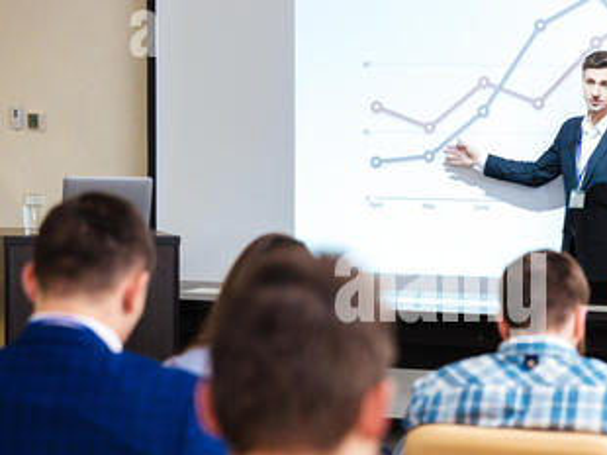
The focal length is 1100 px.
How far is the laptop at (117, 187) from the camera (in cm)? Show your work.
Endpoints: (62, 198), (153, 200)
Physical size: about 36.0 cm
Size in pixels = sqrt((153 - 62)^2 + (200 - 198)^2) = 91 px
Distance from the camera = focal length * physical size / size in pixels = 1100 * 36.0 / 91 = 435.2 cm
